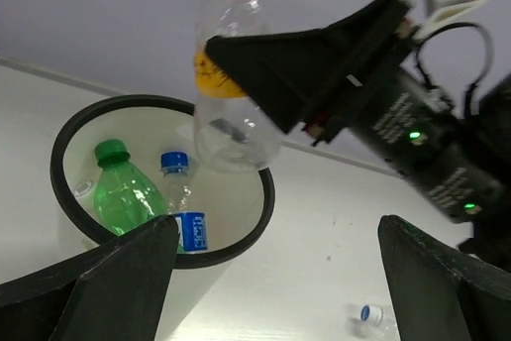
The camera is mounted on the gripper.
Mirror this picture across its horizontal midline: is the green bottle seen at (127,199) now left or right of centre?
Left.
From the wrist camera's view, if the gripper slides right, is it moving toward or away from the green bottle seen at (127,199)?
Away from.
